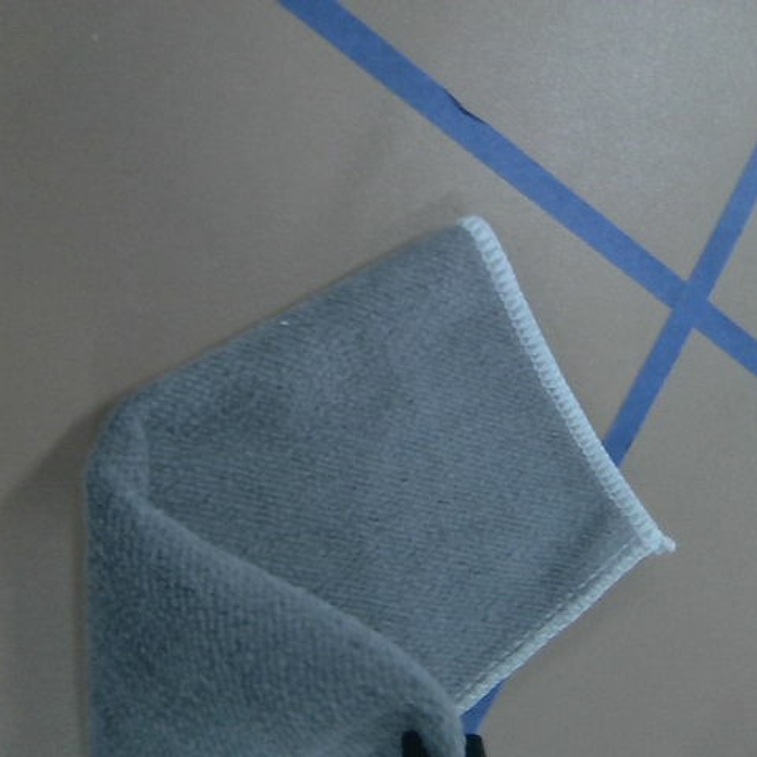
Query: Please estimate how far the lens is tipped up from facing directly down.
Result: 18 deg
